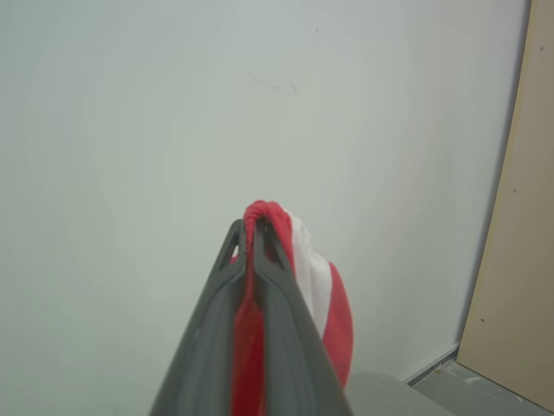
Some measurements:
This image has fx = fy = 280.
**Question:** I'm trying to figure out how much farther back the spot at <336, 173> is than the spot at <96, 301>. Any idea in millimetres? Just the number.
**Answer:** 216

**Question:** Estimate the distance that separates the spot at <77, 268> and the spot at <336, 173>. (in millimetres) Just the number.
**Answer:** 449

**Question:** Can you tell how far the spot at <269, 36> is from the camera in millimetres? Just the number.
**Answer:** 411

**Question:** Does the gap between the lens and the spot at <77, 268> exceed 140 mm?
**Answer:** yes

